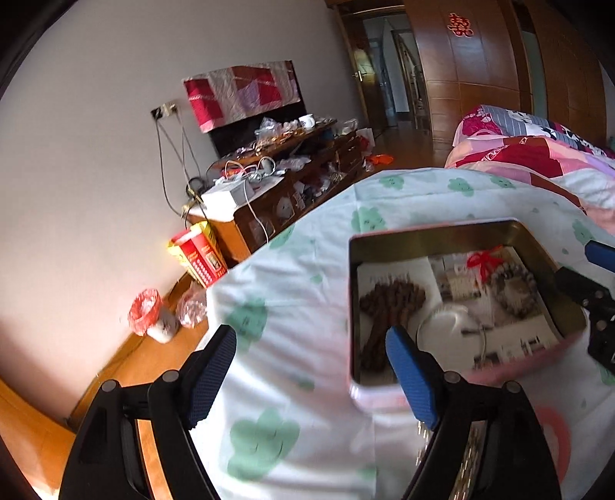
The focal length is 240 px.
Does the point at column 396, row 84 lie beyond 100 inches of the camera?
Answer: yes
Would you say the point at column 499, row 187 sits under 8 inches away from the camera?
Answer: no
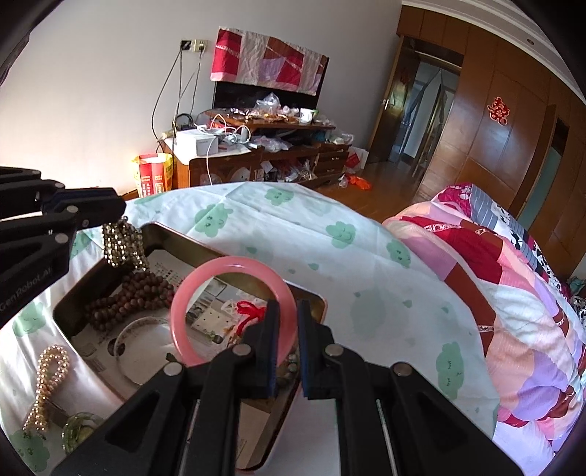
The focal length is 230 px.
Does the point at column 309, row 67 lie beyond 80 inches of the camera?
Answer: no
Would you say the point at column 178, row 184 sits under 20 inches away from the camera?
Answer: no
